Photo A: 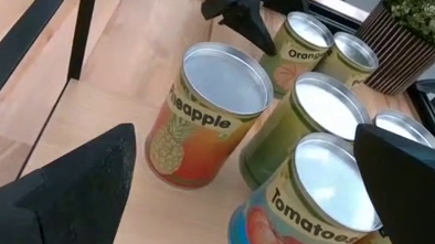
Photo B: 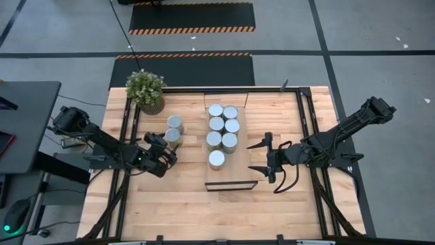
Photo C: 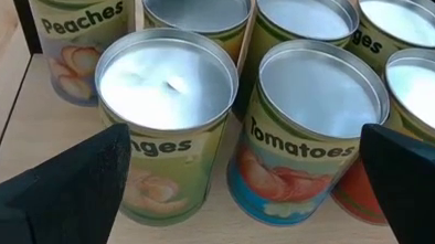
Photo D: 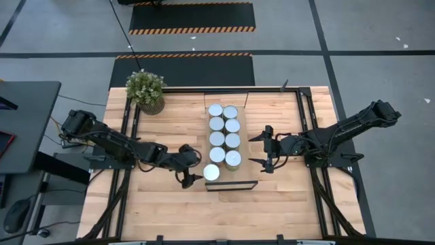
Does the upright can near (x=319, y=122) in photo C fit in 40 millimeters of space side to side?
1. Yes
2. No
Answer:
2
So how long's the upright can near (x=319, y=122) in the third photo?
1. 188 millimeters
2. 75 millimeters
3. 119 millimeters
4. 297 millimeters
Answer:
3
